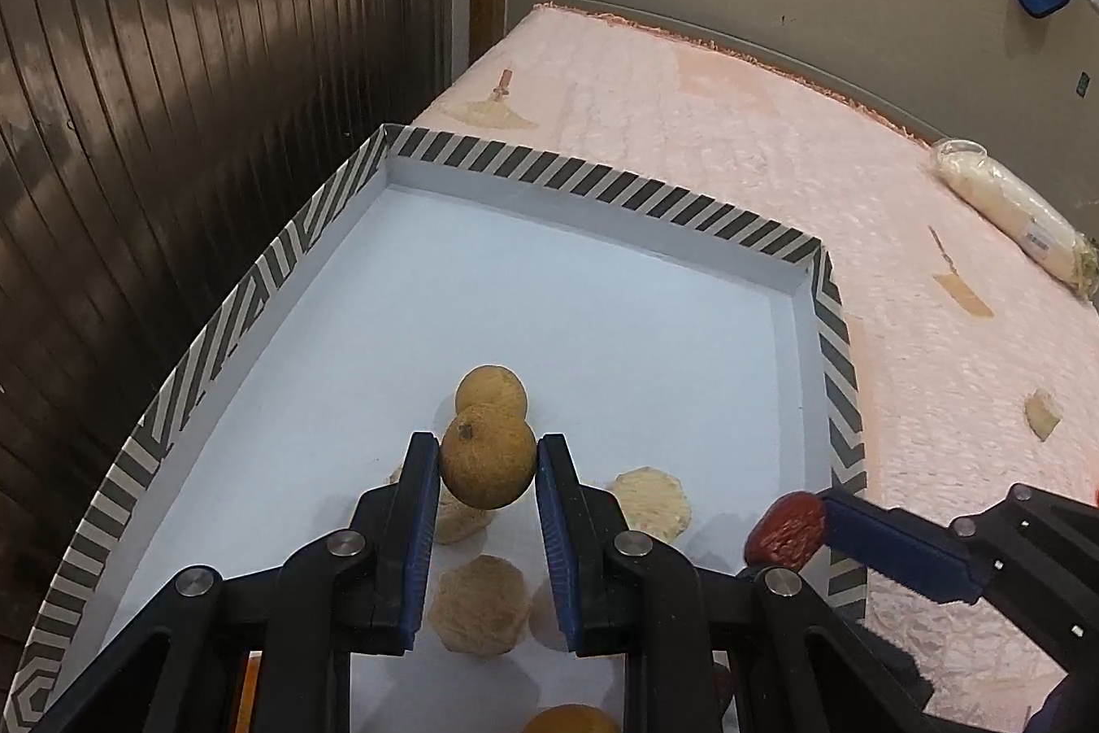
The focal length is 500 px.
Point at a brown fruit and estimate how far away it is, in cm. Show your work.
Location: (488, 445)
Opposite edges: (487, 403), (487, 509)
Size in the image = 509 − 403 = 106 px
Real size ≈ 2.5 cm
Depth = focal length × real size ÷ size in the image = 500 × 2.5 ÷ 106 = 11.8 cm
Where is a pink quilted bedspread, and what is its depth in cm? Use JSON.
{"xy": [597, 89], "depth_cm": 35.7}
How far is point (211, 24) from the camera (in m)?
0.257
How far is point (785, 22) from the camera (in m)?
0.523
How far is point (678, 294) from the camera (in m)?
0.216
